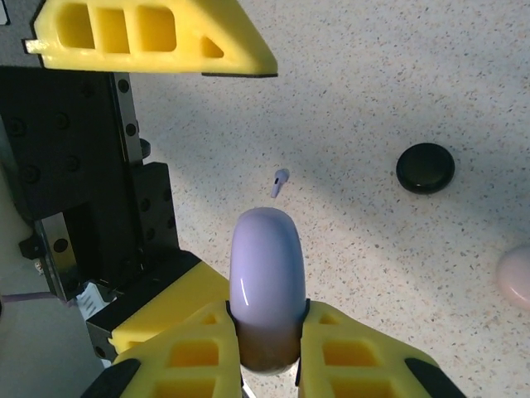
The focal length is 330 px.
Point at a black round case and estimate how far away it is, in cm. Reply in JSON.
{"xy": [425, 168], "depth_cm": 29.2}
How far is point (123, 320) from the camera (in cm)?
13.1
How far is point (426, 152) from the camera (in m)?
0.296
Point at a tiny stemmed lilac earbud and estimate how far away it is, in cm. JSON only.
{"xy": [280, 182], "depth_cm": 37.0}
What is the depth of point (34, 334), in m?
0.505
